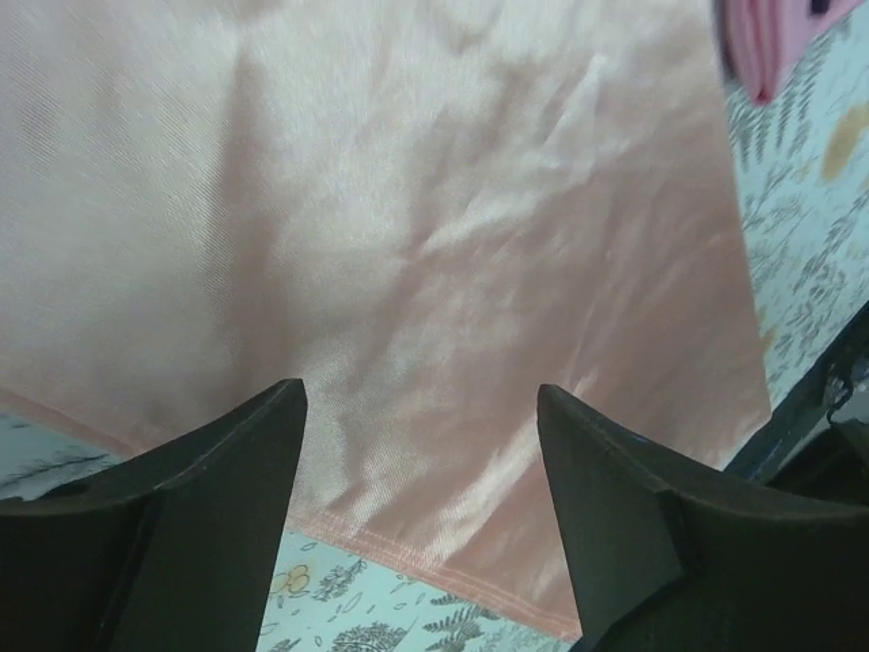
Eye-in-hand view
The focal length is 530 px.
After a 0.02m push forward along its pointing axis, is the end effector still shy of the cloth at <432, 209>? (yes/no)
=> Yes.
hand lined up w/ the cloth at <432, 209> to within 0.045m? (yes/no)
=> Yes.
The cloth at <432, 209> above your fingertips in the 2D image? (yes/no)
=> Yes.
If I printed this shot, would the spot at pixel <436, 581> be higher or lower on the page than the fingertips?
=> Lower.
